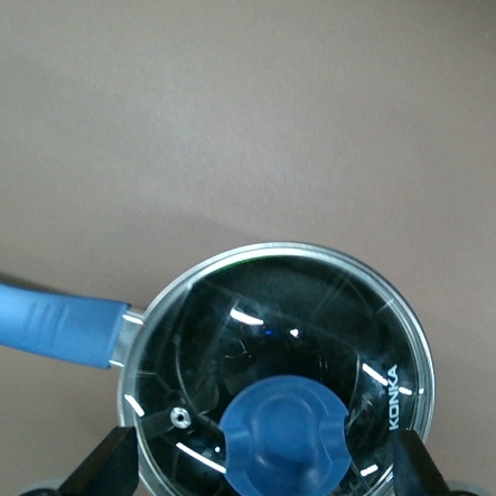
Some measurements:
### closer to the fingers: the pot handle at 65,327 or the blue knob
The blue knob.

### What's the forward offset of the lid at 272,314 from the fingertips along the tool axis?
Roughly 7.7 centimeters.

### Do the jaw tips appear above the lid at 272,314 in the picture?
No.

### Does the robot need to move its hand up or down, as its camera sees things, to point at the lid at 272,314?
Up.

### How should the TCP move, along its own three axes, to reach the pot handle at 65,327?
Left: 11.1 centimeters / up: 2.8 centimeters / forward: 6.7 centimeters.

